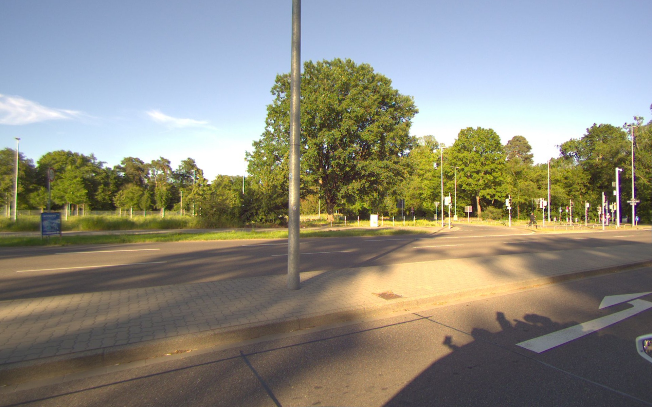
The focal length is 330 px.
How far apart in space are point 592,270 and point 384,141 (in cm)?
3175

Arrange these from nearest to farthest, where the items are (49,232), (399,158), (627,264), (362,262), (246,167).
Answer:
1. (362,262)
2. (627,264)
3. (49,232)
4. (399,158)
5. (246,167)

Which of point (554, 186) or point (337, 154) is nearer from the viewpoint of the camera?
point (337, 154)

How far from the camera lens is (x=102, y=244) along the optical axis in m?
12.6

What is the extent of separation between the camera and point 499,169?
77419 millimetres

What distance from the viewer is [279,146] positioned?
40925mm

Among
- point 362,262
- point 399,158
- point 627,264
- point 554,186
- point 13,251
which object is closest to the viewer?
point 362,262

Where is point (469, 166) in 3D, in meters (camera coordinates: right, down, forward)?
(31.48, -8.45, 74.53)

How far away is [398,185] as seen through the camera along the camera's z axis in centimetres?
3969

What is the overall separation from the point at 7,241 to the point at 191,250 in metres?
7.92

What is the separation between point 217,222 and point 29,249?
14.1 m

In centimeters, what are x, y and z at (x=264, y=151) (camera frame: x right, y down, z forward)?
(-878, -717, 4553)

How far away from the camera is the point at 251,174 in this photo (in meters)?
40.2

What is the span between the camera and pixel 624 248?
1197 cm

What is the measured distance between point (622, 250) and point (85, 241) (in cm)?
1981

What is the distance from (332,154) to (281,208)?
52.3ft

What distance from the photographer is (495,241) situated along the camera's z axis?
15.1m

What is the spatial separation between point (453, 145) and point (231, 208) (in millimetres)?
65200

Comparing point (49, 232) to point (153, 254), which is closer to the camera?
point (153, 254)

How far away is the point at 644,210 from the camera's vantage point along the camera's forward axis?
211 feet

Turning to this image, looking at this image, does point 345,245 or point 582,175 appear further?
point 582,175

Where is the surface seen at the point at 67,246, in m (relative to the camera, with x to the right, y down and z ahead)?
(-9.03, 1.36, 11.58)

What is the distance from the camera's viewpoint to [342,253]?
10.5 m
